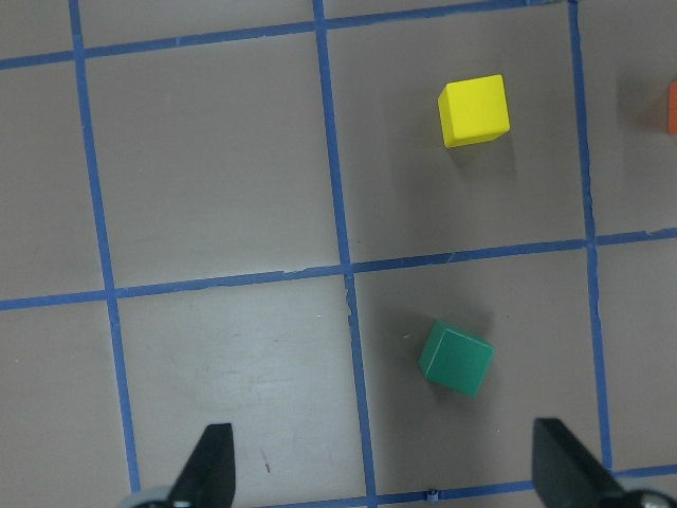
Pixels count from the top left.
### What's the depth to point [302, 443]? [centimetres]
49.7 cm.

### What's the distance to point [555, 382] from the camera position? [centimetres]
49.1 cm.

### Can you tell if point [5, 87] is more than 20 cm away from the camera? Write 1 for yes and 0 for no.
1

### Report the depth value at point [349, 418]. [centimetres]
49.6 cm.

